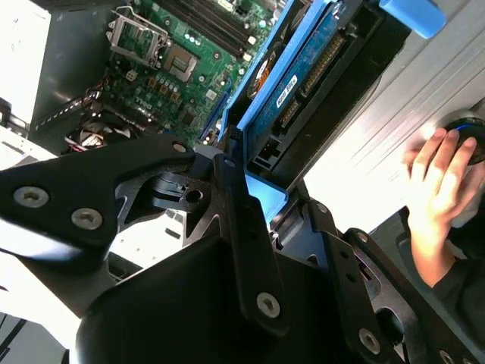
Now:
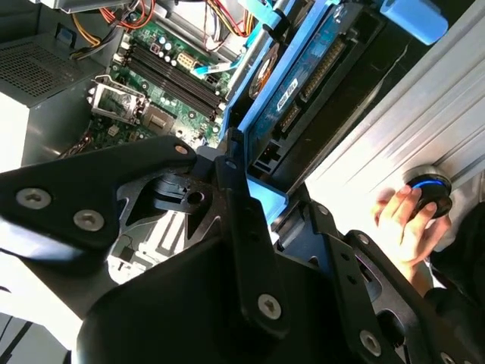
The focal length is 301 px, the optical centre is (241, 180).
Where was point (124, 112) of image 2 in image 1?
[145, 53]
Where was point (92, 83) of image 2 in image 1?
[112, 14]
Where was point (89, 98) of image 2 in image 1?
[109, 33]
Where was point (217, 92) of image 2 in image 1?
[247, 26]
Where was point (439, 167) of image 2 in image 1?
[477, 112]
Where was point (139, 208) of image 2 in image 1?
on the gripper
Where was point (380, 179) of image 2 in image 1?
[412, 128]
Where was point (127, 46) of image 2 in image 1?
out of view
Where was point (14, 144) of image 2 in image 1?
[31, 62]
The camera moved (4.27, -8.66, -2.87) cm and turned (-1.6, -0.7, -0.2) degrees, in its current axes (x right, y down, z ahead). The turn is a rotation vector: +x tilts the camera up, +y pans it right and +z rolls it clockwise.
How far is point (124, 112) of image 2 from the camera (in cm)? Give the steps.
Same point in image 1: (145, 53)
Lens distortion: small
Corrected for the turn = (145, 53) rotated by (1.6, 0.7, 0.2) degrees = (148, 43)
Disparity in y = 43 - 112 = -69 px
Pixels from centre = 43 - 180 = -137 px
Depth = (focal length * move down - pixels from centre * move ahead) / disparity = (301 * (-8.66) - (-137) * (-2.87)) / (-69) = (-2606.66 - 393.19) / (-69) = -2999.85 / (-69) = 43.5 cm
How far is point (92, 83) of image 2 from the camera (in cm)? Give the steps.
Same point in image 1: (112, 14)
Lens distortion: small
Corrected for the turn = (112, 14) rotated by (1.6, 0.7, 0.2) degrees = (115, 3)
Disparity in y = 3 - 83 = -80 px
Pixels from centre = 3 - 180 = -177 px
Depth = (focal length * move down - pixels from centre * move ahead) / disparity = (301 * (-8.66) - (-177) * (-2.87)) / (-80) = (-2606.66 - 507.99) / (-80) = -3114.65 / (-80) = 38.9 cm
